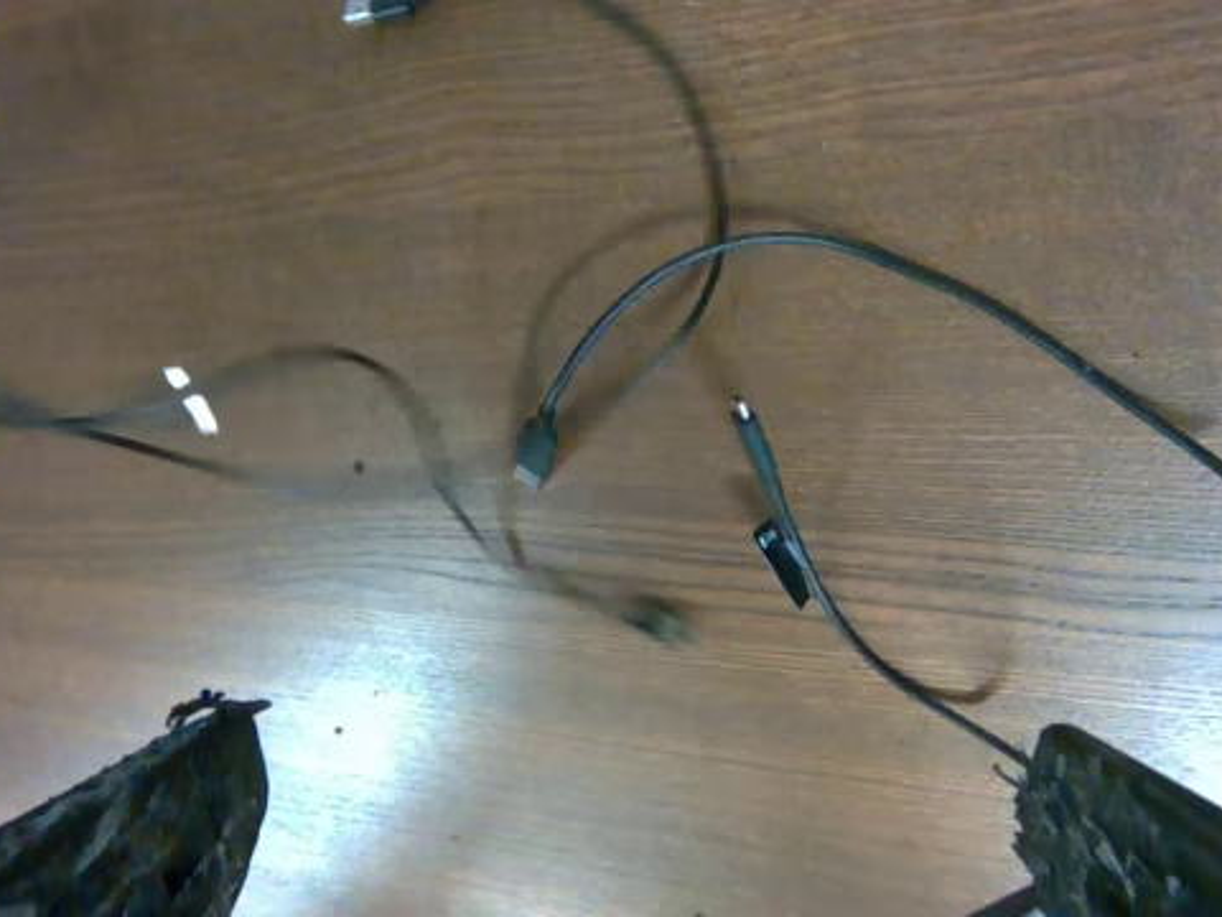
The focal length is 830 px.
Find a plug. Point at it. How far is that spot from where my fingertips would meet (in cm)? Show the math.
Where the fingertips would meet: at (650, 759), depth ≈ 9.5 cm
Plug: at (538, 436), depth ≈ 33.8 cm
Ahead = object depth - fingertip depth = 33.8 - 9.5 = 24.3 cm
Right of the fingertips ≈ -4.6 cm
Down from the fingertips ≈ -4.3 cm
Straight-line distance = √(ahead² + right² + down²) = √(24.3² + (-4.6)² + (-4.3)²) = 25.1 cm
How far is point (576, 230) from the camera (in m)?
0.317
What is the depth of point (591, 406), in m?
0.331
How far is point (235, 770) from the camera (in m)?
0.088
